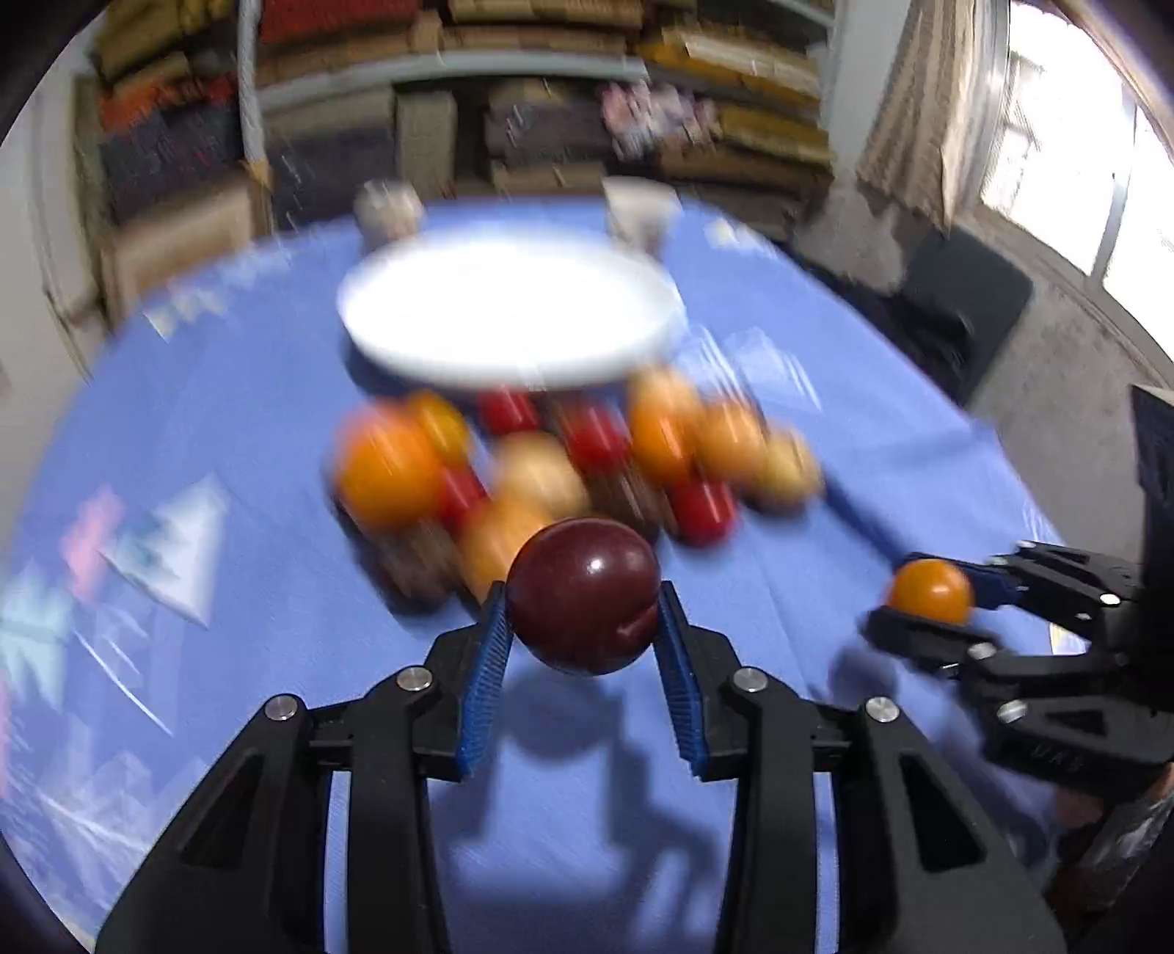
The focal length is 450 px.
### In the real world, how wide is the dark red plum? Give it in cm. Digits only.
3.7

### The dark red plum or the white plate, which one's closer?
dark red plum

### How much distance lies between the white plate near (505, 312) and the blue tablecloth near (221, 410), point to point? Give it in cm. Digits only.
23.0

